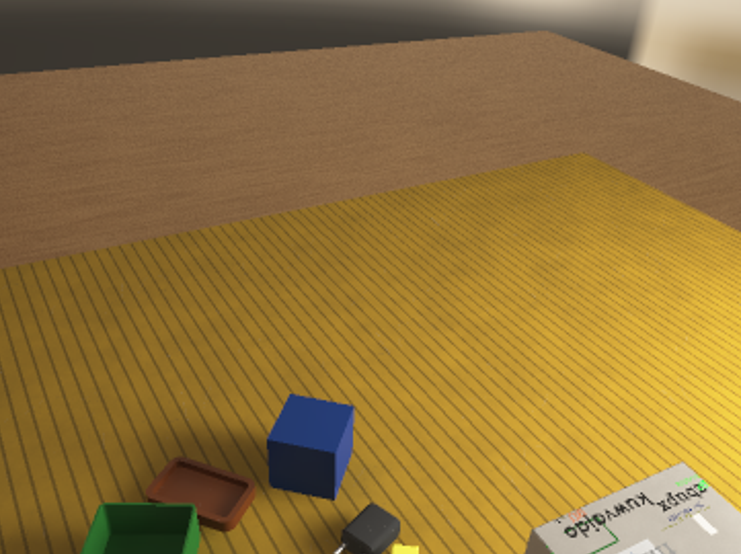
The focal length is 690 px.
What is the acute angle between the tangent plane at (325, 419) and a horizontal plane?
roughly 0°
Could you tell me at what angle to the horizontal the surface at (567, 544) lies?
roughly 0°
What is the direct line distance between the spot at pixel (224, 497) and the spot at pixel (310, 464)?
roughly 87 millimeters
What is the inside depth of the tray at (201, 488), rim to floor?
roughly 8 millimeters
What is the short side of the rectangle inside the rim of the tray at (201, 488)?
roughly 43 millimeters
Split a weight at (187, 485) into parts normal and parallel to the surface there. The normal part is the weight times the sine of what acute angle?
roughly 90°
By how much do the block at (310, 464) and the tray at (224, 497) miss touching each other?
roughly 14 millimeters
